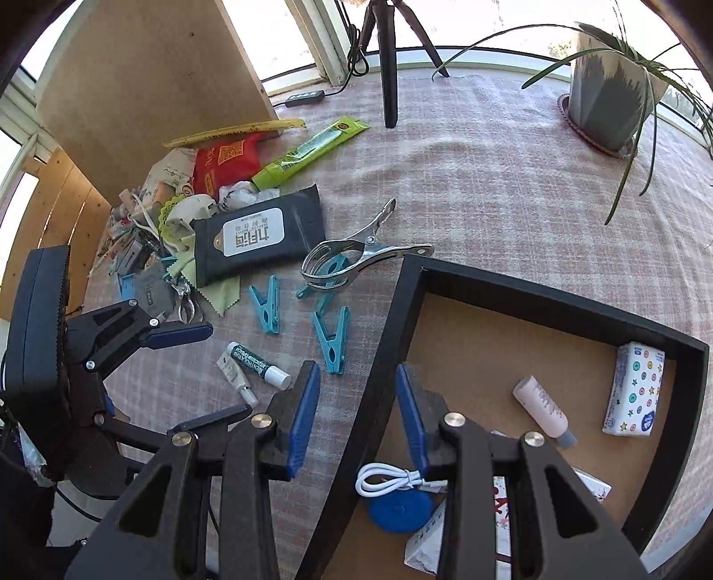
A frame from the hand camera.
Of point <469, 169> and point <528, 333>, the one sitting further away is point <469, 169>.
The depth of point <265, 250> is 0.252 meters.
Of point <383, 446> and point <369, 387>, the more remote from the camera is point <383, 446>.
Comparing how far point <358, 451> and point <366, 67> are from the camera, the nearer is point <358, 451>.
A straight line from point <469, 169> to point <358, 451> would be 0.265 meters long.
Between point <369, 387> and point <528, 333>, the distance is 0.131 meters.
